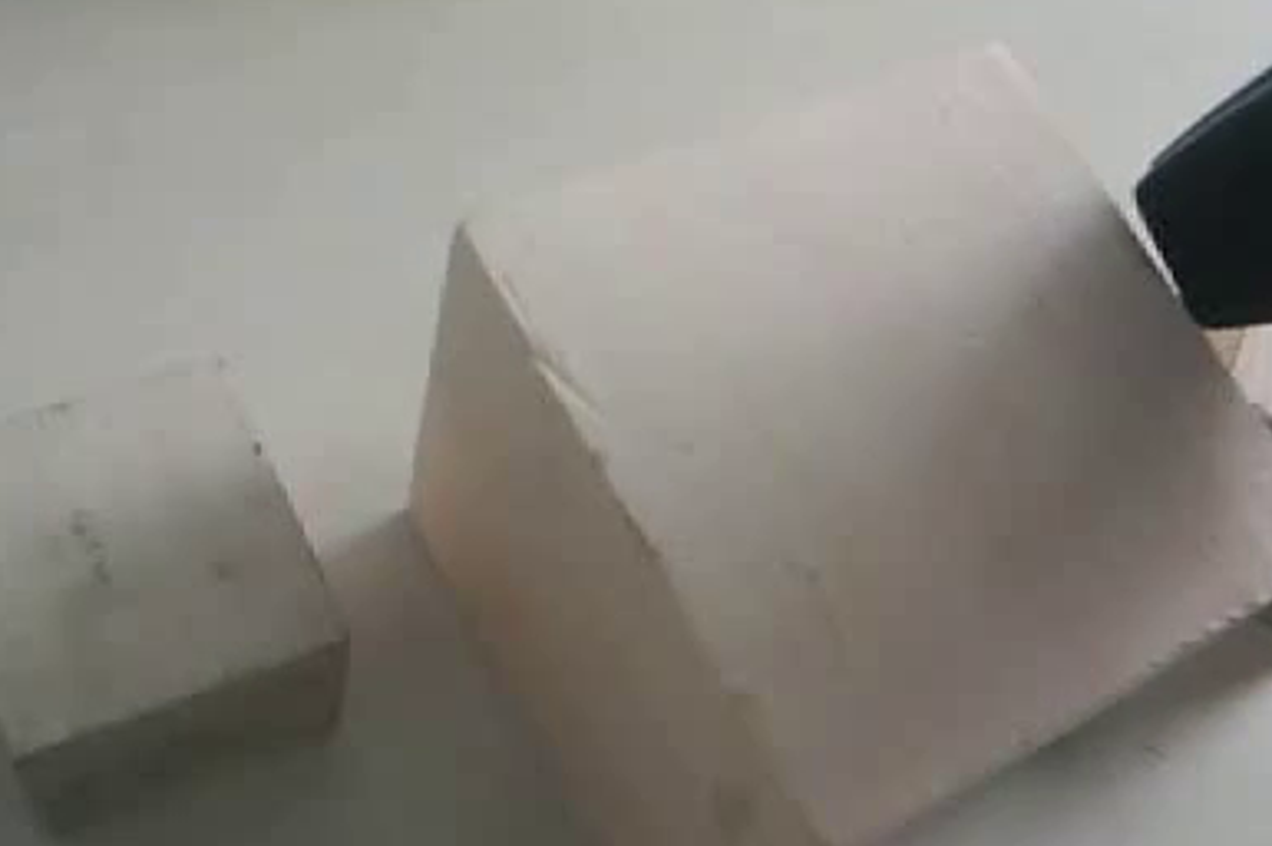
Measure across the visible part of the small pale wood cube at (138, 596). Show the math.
Real size ≈ 4.4 cm
Edges: (56, 404), (203, 747)
Size in pixels = √((203 − 56)² + (747 − 404)²) = 373 px
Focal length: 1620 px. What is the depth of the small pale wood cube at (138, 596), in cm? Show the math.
Depth = focal length × real size / size in pixels = 1620 × 4.4 / 373 = 19.1 cm
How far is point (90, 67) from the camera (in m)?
0.252
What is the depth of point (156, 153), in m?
0.250
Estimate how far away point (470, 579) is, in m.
0.227
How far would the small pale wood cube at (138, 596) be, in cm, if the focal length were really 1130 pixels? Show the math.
Depth = focal length × real size / size in pixels = 1130 × 4.4 / 373 = 13.3 cm
